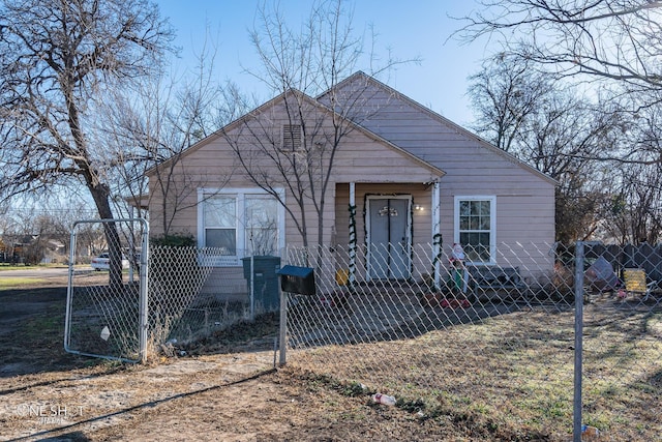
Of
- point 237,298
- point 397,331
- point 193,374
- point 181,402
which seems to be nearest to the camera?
point 181,402

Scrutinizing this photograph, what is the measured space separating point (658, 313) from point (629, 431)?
8.63 metres

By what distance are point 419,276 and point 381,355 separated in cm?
659

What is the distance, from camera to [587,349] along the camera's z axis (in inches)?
258

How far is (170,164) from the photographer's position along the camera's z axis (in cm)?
1074

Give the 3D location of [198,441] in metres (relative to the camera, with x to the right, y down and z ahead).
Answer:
(-0.97, 1.60, 3.45)

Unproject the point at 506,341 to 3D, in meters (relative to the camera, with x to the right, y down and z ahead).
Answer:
(2.58, 1.77, 6.99)

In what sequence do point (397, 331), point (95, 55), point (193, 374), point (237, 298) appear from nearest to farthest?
point (193, 374) < point (397, 331) < point (237, 298) < point (95, 55)

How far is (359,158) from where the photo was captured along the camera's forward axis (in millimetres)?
11141

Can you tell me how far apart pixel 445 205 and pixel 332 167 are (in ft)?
11.5

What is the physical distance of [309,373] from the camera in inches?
197

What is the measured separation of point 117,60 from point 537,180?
41.8 ft

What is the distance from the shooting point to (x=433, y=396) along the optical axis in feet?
14.1

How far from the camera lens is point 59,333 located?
301 inches

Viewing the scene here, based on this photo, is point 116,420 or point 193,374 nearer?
point 116,420

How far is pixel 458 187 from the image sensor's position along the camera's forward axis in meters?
12.6

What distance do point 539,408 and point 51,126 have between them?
1314cm

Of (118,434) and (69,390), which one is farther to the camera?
(69,390)

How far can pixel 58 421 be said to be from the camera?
3.83m

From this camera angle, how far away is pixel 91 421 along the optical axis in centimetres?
383

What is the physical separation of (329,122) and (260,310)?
4624mm

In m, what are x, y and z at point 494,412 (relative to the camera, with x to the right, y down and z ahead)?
(1.36, 1.59, 3.94)

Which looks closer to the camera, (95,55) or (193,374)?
(193,374)
